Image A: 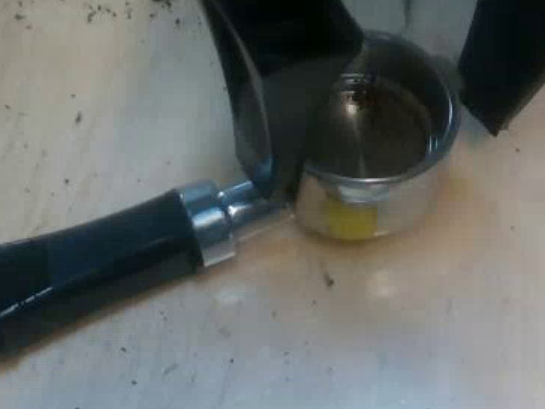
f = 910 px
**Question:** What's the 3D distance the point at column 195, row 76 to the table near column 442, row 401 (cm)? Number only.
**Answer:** 14.5

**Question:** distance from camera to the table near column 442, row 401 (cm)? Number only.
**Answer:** 27.1

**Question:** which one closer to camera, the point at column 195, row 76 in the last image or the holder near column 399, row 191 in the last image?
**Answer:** holder near column 399, row 191 in the last image

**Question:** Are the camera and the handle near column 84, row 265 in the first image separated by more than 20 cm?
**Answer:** yes

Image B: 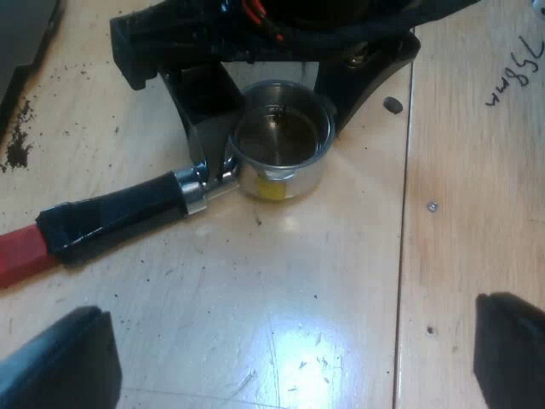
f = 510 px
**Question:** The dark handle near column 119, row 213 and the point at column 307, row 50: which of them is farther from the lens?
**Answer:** dark handle near column 119, row 213

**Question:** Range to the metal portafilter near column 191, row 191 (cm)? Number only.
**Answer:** 27.5

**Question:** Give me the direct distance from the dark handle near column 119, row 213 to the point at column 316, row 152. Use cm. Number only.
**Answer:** 10.7

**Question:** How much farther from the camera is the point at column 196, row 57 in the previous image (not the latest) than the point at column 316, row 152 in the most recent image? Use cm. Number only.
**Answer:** 6.5

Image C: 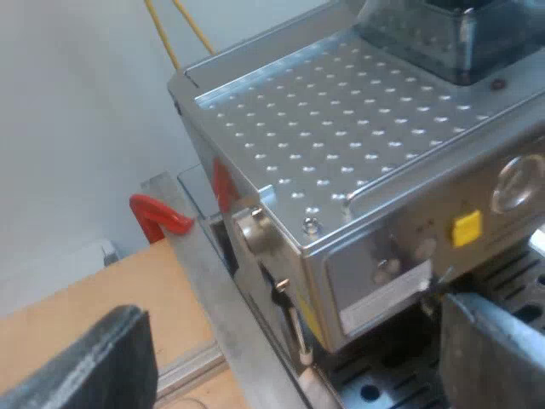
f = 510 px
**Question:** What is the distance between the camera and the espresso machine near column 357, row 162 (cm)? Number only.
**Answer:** 31.8

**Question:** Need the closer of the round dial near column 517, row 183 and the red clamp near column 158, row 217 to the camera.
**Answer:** round dial

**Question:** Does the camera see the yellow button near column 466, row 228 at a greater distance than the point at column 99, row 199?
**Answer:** no

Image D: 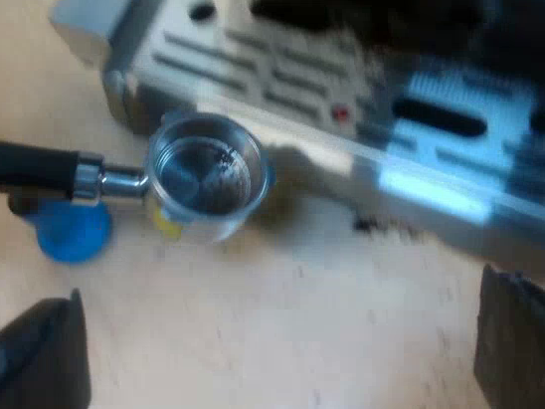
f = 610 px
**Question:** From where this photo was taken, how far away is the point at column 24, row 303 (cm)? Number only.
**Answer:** 41.1

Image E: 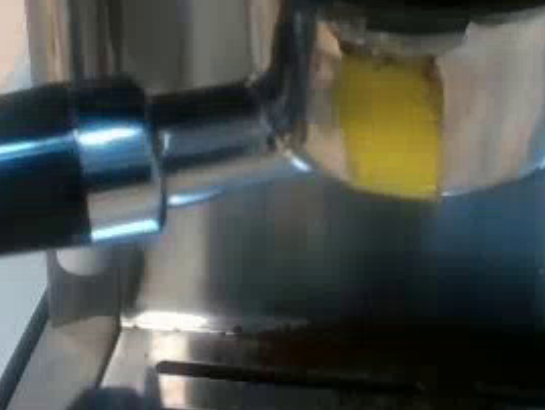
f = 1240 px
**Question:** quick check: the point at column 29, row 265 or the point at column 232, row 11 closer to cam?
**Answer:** point at column 232, row 11

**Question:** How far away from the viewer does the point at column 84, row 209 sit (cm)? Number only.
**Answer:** 19.8

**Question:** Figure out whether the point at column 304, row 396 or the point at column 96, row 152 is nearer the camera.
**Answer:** point at column 96, row 152

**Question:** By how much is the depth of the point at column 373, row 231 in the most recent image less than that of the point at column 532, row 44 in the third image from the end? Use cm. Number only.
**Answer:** 4.8

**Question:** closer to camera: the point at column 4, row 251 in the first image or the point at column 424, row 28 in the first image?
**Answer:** point at column 4, row 251 in the first image

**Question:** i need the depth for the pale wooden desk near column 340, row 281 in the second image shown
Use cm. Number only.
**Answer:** 28.0

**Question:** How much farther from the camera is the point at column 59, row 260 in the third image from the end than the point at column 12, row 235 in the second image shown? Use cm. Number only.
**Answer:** 58.1

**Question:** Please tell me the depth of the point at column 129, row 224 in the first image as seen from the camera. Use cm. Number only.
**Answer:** 27.8

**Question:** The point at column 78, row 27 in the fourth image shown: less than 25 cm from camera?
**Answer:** no

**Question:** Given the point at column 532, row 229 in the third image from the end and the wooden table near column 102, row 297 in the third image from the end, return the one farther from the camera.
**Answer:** wooden table near column 102, row 297 in the third image from the end

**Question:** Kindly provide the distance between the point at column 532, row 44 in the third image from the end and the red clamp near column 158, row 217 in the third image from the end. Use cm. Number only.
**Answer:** 55.4

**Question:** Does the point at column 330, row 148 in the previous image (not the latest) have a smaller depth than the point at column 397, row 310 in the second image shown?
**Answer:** no

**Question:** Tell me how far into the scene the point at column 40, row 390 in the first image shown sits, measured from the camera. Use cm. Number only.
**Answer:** 28.2

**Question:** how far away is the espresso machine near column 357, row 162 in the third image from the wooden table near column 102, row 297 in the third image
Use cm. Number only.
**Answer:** 55.5

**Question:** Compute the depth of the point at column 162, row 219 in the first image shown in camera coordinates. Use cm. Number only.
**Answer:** 27.8

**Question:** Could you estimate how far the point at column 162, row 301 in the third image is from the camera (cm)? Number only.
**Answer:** 72.4

